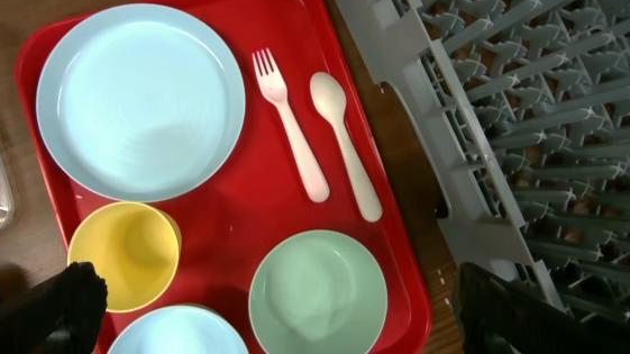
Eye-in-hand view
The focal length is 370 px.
### From the wrist camera's view, toward which side should the green-teal bowl near 318,292 be moved to get in line with the gripper?
Options: right | left
left

### Getting the blue bowl near 177,332 to the green-teal bowl near 318,292 means moving it which way on screen, right or left?
Options: left | right
right

### The green-teal bowl near 318,292 won't move. To reach it, does the pale blue plate near 140,101 go up or down in the image?
Options: up | down
down

### Taking the green-teal bowl near 318,292 as the reference point, is the pale blue plate near 140,101 to the right or to the left in the picture?
Options: right | left
left

### Will the fingertips go beyond the pale blue plate near 140,101 if the gripper is pushed forward 110 mm?
Options: Yes | No
No

### If the camera-carrying gripper advances 300 mm, do the fingertips travel past the point even with the green-teal bowl near 318,292?
Options: No | Yes
Yes

